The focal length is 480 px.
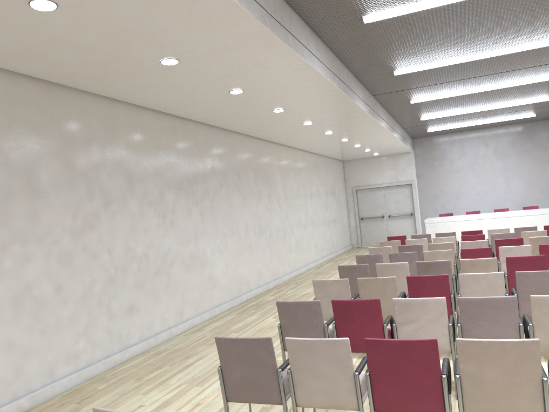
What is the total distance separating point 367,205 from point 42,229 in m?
15.1

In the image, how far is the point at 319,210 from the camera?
15.4 meters

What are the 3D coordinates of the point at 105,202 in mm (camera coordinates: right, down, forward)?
(-2211, -42, 6262)

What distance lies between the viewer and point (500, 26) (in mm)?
6636

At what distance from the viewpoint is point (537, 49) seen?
7951 mm

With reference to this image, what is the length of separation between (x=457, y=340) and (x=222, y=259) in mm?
6566

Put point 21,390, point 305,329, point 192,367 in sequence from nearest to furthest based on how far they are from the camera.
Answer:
point 305,329 < point 21,390 < point 192,367

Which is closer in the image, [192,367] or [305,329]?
[305,329]

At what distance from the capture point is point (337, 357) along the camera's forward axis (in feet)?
10.3

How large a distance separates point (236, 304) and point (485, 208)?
11.8m

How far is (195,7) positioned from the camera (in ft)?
13.0

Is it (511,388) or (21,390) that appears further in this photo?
(21,390)

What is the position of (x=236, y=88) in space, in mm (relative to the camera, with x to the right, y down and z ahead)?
(-522, -1627, 6619)

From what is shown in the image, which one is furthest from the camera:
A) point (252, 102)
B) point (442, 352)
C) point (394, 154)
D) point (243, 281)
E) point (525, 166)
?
point (394, 154)

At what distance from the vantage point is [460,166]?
57.9 feet

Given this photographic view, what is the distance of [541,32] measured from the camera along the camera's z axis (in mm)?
7071

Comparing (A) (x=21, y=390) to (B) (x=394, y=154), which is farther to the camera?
(B) (x=394, y=154)

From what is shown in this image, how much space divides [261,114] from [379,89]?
2.71 m

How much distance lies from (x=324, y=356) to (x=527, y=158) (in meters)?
16.3

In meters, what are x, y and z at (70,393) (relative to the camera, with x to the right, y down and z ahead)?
(-2.22, 2.04, 5.21)

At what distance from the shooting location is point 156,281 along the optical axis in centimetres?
712

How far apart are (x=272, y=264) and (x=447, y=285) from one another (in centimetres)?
647

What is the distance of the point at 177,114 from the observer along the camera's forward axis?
790 centimetres
